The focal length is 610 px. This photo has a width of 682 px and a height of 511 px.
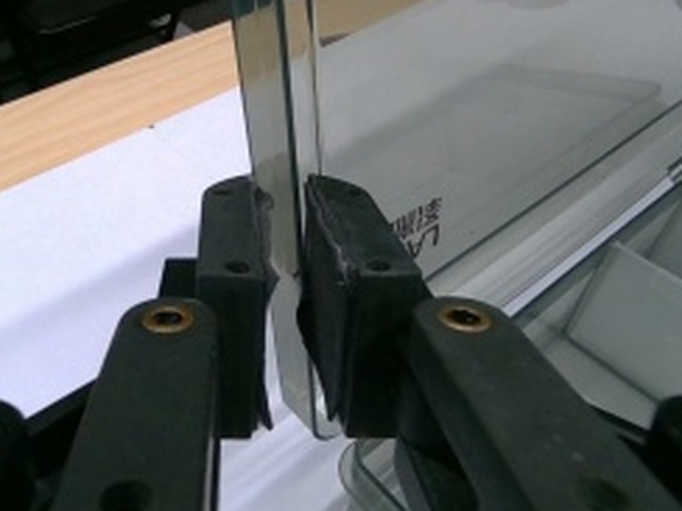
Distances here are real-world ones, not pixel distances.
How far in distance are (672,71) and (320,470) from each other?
0.190 meters

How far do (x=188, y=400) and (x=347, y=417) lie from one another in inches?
1.38

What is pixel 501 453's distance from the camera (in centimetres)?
5.7

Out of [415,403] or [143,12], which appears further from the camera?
[143,12]

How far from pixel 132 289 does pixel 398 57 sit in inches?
4.82

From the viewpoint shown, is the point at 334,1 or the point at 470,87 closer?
the point at 334,1

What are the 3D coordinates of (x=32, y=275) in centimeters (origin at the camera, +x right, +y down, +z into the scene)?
(-11.0, 0.7, 20.3)

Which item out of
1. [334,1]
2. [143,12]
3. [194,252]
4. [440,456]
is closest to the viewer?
[440,456]

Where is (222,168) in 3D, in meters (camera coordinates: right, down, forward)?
(-0.050, -0.036, 0.250)

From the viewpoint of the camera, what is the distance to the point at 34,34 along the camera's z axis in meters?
0.833

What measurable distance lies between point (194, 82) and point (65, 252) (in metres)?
0.160

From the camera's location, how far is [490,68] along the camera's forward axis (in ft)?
0.554

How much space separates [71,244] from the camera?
0.214m

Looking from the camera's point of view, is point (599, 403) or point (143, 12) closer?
point (599, 403)

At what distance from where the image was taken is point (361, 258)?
0.278 ft

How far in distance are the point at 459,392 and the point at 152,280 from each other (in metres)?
0.161

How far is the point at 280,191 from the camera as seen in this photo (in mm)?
101

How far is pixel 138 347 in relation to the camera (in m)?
0.066

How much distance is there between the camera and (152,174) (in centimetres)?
24.5

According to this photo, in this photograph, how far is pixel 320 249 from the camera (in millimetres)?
95

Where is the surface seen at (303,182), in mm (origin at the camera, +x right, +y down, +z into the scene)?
(-7, -12, 102)

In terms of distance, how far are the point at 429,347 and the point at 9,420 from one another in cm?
4.7

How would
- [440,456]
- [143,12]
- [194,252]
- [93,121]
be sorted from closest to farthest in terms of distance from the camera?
1. [440,456]
2. [194,252]
3. [93,121]
4. [143,12]
